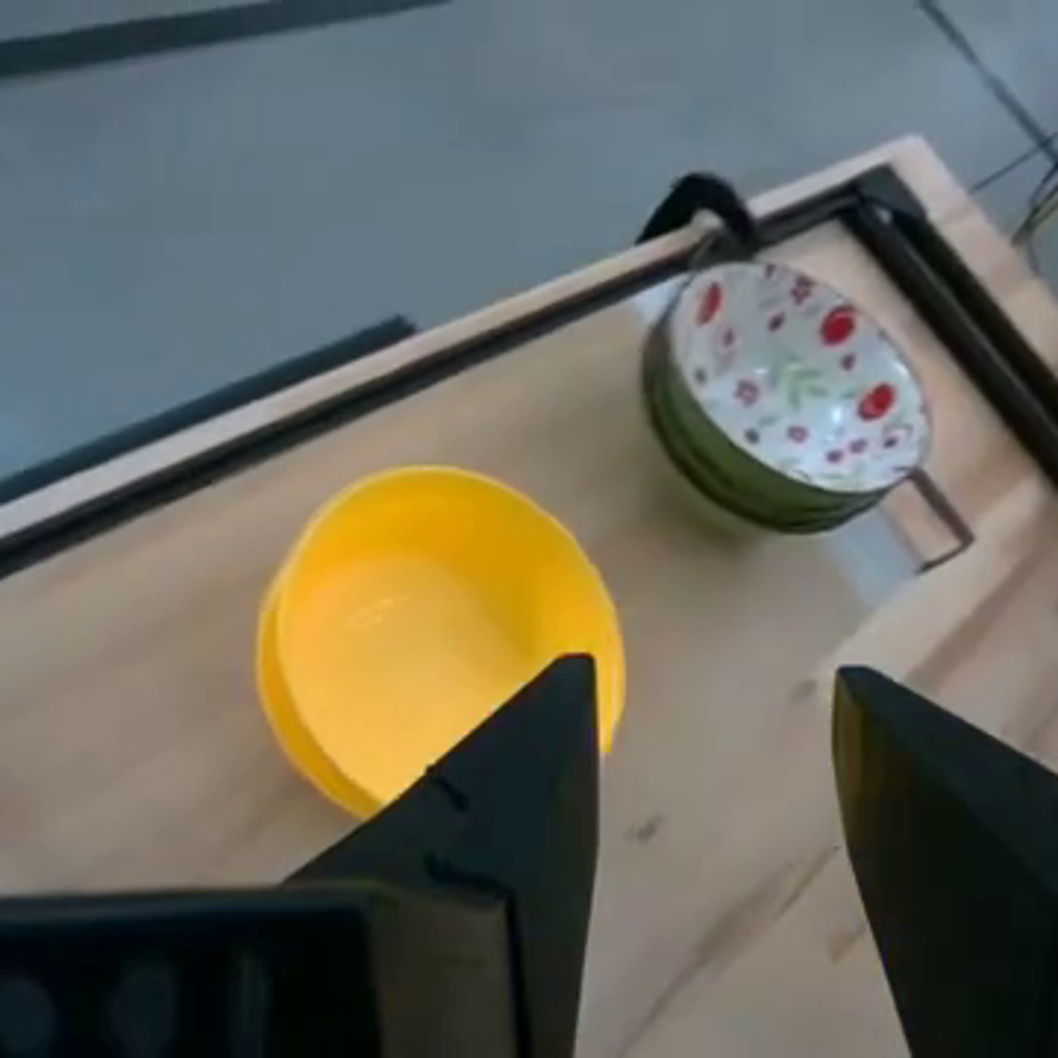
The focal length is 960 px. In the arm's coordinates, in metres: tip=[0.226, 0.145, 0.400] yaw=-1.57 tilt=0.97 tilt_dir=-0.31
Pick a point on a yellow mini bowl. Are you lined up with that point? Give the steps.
Yellow mini bowl: at (442, 589)
Spot straight below the gripper: (287, 1019)
Offset right in the image ≈ 0.008 m
Offset up in the image ≈ 0.131 m
Image right, in the arm's axes = (cos(yaw), sin(yaw)) = (cos(-1.57), sin(-1.57)) = (0.001, -1.000)
Image up, in the arm's axes = (-sin(yaw), cos(yaw)) = (1.000, 0.001)
Move = offset right × image right + offset up × image up = 0.008 × (0.001, -1.000) + 0.131 × (1.000, 0.001) = (0.131, -0.008) m
Target = tip + move = (0.226, 0.145) + (0.131, -0.008) = (0.357, 0.137) m
Length of the move = √(0.131² + (-0.008)²) = 0.131 m
Lined up (within 0.02 m)? 0.131 ≥ 0.02, so no
